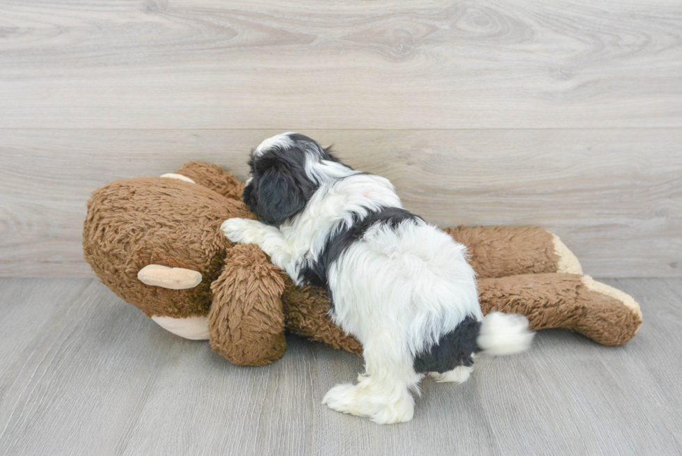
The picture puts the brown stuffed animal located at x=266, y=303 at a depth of 73.2 cm.
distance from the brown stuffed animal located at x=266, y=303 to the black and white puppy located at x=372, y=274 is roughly 13.7 cm
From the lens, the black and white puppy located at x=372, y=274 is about 67.6 cm away.
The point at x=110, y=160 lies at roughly 90.1 cm from the camera.
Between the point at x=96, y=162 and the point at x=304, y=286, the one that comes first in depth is the point at x=304, y=286.
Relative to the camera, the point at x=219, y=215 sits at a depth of 77.3 cm.
